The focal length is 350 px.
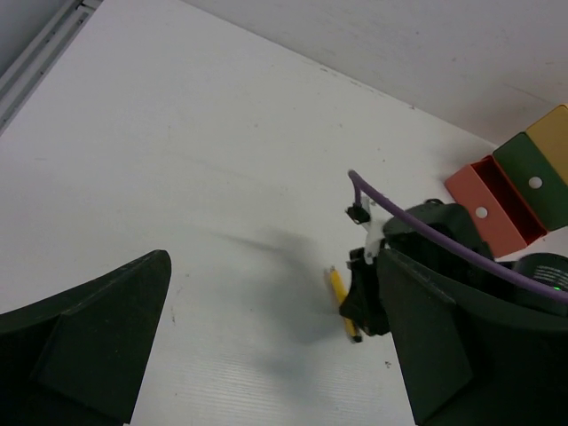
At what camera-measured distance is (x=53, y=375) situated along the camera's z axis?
0.08 metres

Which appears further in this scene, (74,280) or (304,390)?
(304,390)

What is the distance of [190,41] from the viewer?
1.981 ft

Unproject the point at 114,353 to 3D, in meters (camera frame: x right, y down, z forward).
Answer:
(-0.052, 0.041, 0.103)

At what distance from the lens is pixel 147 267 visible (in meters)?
0.13

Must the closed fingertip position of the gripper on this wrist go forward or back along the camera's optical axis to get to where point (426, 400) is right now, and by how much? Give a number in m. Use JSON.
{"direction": "back", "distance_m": 0.049}

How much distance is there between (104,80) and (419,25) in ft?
1.80

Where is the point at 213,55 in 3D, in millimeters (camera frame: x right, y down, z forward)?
(-129, -287, 609)

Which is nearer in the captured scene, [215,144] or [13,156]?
[13,156]

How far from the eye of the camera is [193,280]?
1.386 ft

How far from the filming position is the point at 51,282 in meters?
0.36

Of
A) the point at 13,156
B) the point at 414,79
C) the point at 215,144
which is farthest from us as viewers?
the point at 414,79

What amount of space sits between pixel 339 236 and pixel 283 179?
0.12 meters

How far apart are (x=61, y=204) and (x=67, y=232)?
0.119ft

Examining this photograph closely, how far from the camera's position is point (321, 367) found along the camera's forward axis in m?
0.43

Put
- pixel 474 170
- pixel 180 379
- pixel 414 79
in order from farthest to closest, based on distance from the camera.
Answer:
1. pixel 414 79
2. pixel 474 170
3. pixel 180 379

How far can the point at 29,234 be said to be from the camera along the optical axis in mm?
378

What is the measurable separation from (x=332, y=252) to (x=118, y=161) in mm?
323

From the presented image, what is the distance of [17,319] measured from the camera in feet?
0.25

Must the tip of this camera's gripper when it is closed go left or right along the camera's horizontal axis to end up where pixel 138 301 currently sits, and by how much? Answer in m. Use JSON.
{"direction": "left", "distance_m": 0.045}

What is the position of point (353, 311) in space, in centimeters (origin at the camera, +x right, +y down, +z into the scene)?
(8.4, 11.8, 43.3)

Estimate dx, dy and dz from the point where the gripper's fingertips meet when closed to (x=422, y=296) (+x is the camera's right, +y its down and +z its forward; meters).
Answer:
(0.046, 0.007, -0.048)

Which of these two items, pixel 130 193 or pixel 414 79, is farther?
pixel 414 79

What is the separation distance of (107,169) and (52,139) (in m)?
0.07

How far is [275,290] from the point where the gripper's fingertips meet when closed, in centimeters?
31.7

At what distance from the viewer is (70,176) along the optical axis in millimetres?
423

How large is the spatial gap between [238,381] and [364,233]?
0.29 m
